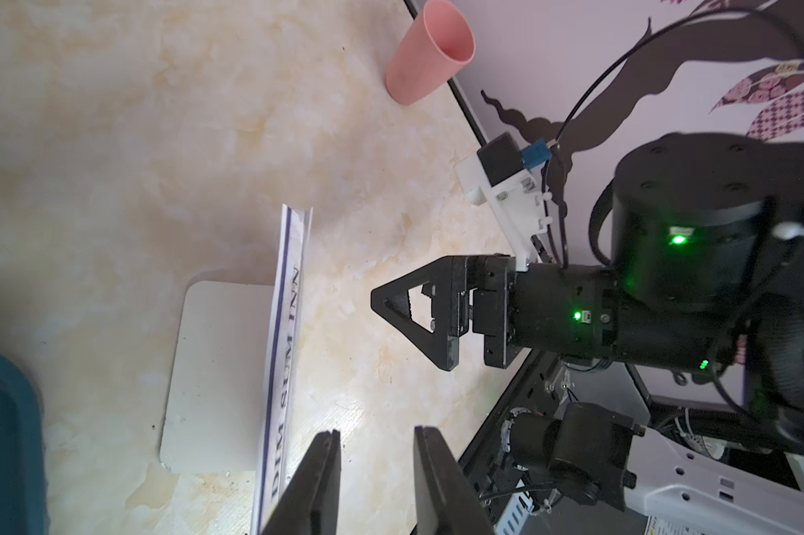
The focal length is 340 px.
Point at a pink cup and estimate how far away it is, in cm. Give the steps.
Position in the image: (436, 49)
Opposite edges: (403, 38), (455, 73)
Span in pixels = √((455 - 403)² + (73 - 38)²) = 63 px
Real span ≈ 7.4 cm
Distance = focal length · real span / span in pixels = 340 · 7.4 / 63 = 39.9 cm
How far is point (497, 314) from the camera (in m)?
0.213
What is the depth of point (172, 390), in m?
0.287
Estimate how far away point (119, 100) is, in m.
0.304
